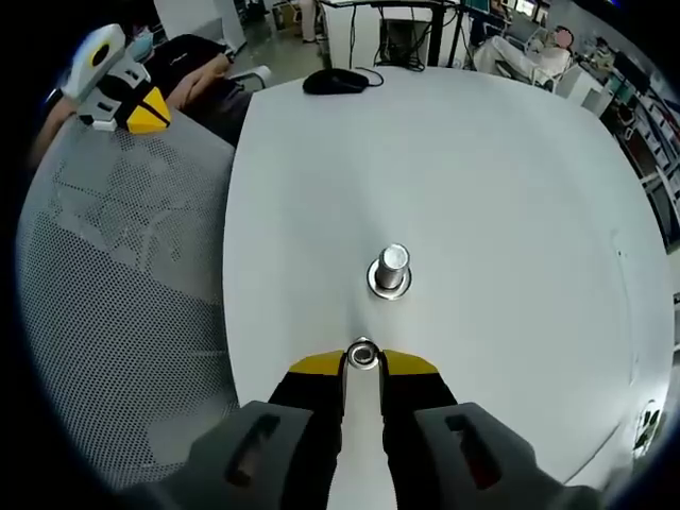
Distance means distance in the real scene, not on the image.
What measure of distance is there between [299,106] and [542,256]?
1.352 feet

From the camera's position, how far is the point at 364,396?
0.166m

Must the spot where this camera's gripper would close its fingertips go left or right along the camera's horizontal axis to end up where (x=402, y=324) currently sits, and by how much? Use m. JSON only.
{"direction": "right", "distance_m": 0.031}

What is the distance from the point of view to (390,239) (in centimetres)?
21.4

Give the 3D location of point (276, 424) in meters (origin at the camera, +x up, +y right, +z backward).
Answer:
(-0.049, -0.022, -0.048)

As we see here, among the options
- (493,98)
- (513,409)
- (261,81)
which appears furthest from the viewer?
(261,81)

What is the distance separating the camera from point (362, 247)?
0.213 meters

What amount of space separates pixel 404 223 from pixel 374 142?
0.120 meters

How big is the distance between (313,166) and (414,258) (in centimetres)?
15.8

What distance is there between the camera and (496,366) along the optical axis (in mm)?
164

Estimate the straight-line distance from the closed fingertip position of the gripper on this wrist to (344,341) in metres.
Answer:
0.063

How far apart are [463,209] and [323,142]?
0.628 feet

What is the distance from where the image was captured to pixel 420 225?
217 mm

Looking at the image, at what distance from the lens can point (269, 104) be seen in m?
0.320

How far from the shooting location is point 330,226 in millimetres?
222

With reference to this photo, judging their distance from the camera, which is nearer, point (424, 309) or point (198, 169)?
point (424, 309)

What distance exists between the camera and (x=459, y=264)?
20.1 cm

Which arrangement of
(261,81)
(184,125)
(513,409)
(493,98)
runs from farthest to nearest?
(261,81), (493,98), (184,125), (513,409)

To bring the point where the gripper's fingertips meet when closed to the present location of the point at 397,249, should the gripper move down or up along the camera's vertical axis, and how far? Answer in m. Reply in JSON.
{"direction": "up", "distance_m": 0.058}

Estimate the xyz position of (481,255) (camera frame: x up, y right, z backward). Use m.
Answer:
(-0.002, 0.130, -0.202)

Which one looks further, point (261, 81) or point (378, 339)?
point (261, 81)

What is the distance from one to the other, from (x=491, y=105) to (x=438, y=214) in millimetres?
302

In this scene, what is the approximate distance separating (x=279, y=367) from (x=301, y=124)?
31.1 centimetres

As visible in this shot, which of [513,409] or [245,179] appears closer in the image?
[513,409]

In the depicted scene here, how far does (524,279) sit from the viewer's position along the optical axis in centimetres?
18.9

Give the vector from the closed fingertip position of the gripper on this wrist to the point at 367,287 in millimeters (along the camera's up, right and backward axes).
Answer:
(25, 1, -72)

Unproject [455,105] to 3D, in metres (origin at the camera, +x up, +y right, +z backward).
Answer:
(0.249, 0.171, -0.290)
